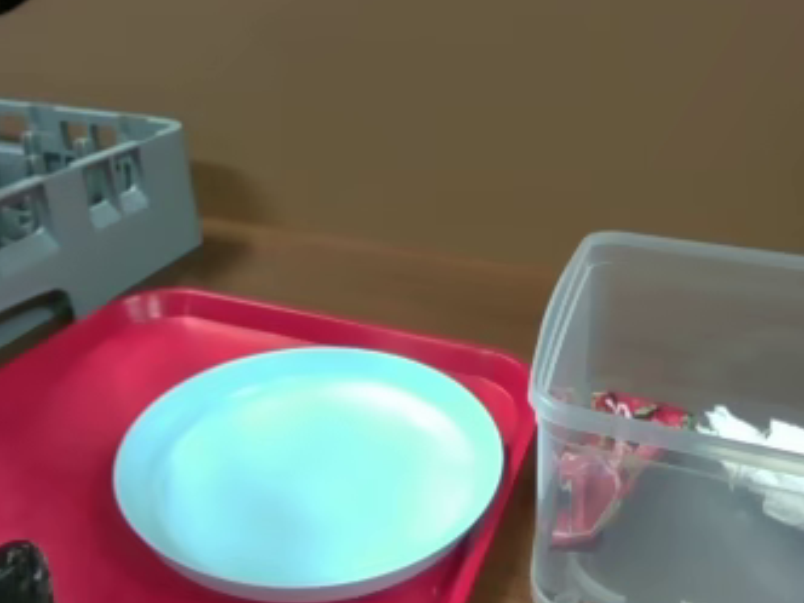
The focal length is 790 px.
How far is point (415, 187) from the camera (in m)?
0.644
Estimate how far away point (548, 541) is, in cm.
32.3
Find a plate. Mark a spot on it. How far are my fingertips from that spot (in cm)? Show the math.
Where the fingertips would meet: at (427, 581), depth: about 9.5 cm
Plate: at (308, 466), depth: about 39.5 cm
Forward = object depth - fingertip depth = 39.5 - 9.5 = 30.0 cm
Right of the fingertips: about -6.0 cm
Down from the fingertips: about 5.2 cm
Total distance = sqrt(forward^2 + right^2 + down^2) = sqrt(30.0^2 + (-6.0)^2 + 5.2^2) = 31.0 cm
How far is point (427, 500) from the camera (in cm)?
37.3
